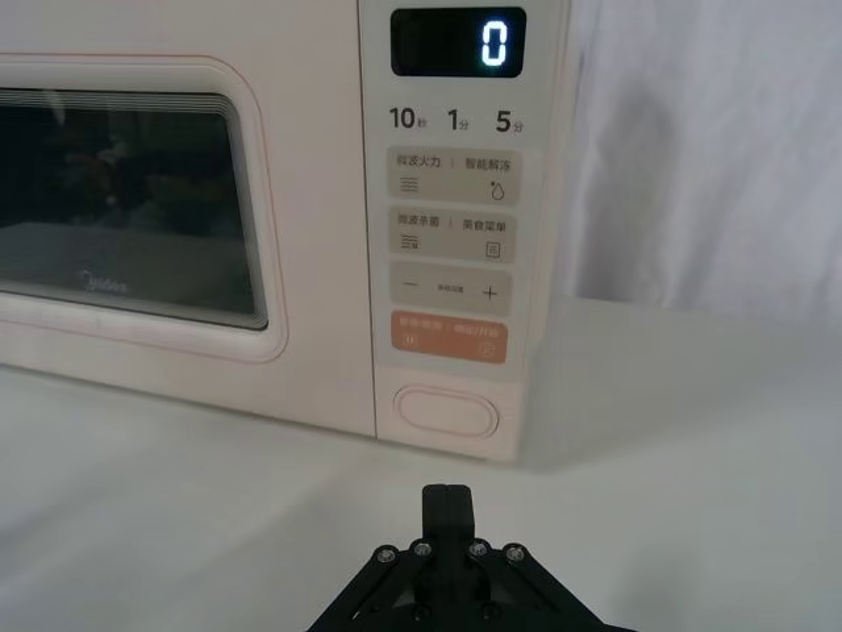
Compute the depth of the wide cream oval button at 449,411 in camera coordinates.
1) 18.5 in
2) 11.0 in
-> 2)
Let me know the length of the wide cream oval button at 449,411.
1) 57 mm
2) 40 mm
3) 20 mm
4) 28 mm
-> 1)
